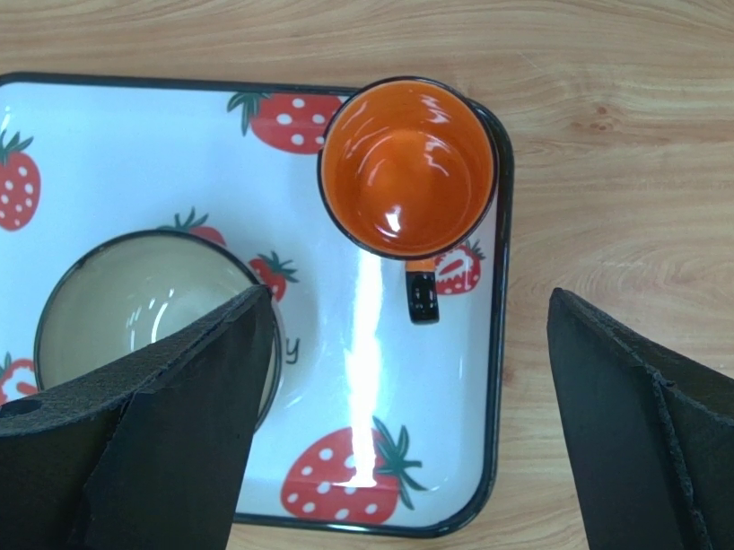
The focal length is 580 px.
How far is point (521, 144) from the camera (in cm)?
37.0
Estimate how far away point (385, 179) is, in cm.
36.2
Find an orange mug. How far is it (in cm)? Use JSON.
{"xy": [408, 167], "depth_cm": 36.2}
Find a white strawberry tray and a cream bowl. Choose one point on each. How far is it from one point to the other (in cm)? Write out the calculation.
White strawberry tray: pixel (100, 120), depth: about 37.5 cm
Cream bowl: pixel (134, 301), depth: about 32.4 cm
Offset across the image: about 12.1 cm
Depth offset = 37.5 - 32.4 = 5.1 cm
Straight-line distance = sqrt(offset across the image^2 + depth offset^2) = sqrt(12.1^2 + 5.1^2) = 13.1 cm
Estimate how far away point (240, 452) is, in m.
0.121
